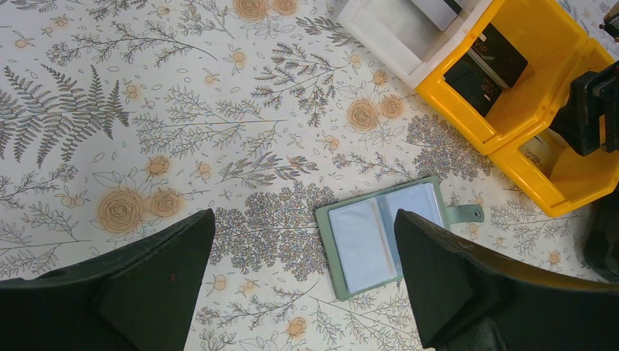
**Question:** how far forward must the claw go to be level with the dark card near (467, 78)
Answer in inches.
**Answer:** 11.1 in.

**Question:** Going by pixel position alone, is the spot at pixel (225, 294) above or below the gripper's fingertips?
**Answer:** Below.

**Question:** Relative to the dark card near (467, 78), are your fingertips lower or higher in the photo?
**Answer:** Lower.

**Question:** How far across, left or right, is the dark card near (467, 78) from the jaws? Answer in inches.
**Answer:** 8.2 in to the right.

